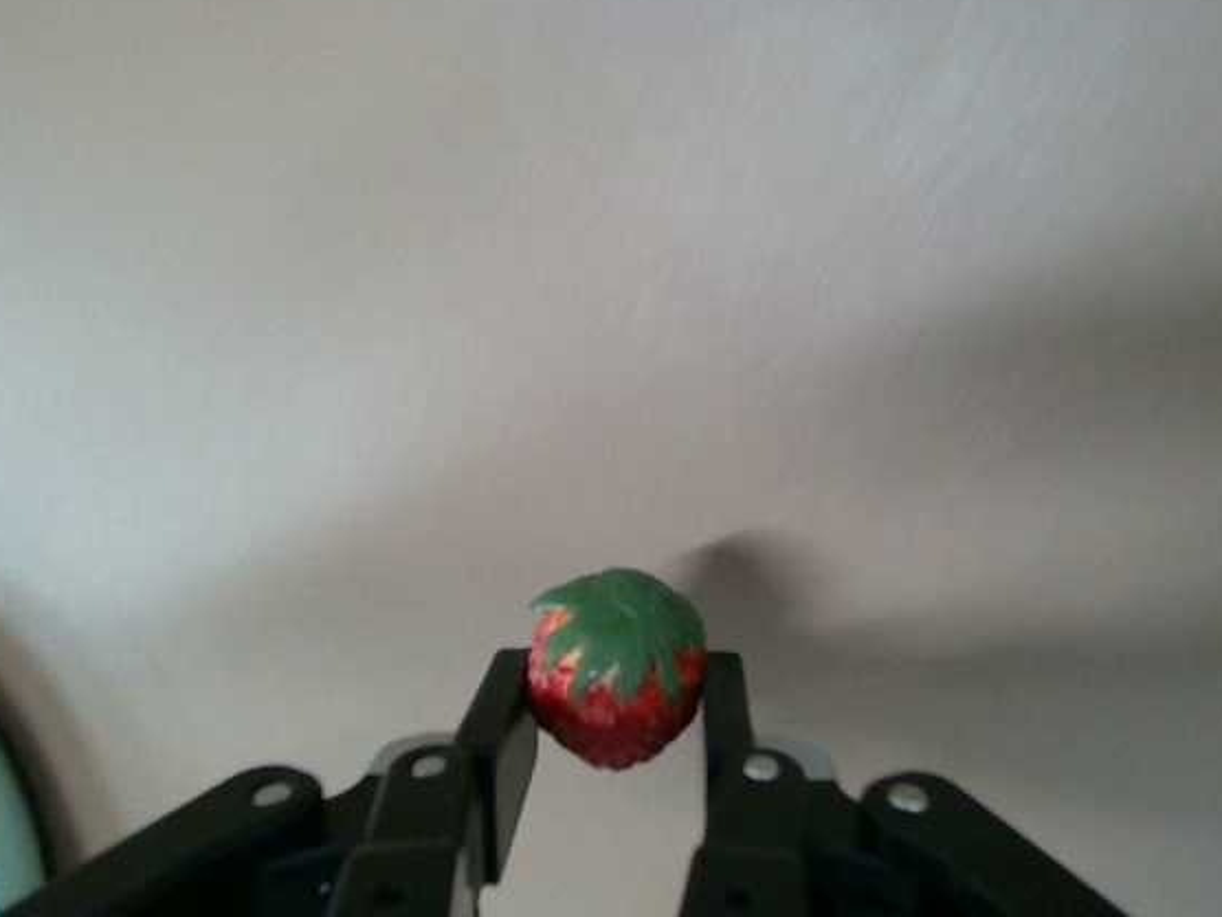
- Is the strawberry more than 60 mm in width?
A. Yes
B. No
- B
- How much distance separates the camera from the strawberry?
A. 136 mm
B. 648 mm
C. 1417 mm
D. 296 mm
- A
